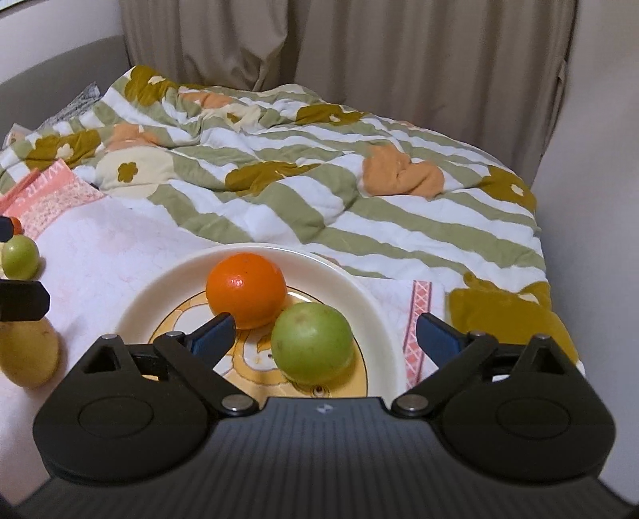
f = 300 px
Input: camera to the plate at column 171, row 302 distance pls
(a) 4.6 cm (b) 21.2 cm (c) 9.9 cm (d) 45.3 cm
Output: b
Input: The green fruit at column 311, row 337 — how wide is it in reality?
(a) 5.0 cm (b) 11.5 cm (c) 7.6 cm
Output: a
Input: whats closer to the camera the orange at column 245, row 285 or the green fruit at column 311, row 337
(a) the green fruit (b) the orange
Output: a
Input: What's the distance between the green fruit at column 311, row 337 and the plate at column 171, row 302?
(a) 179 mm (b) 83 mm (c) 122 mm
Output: c
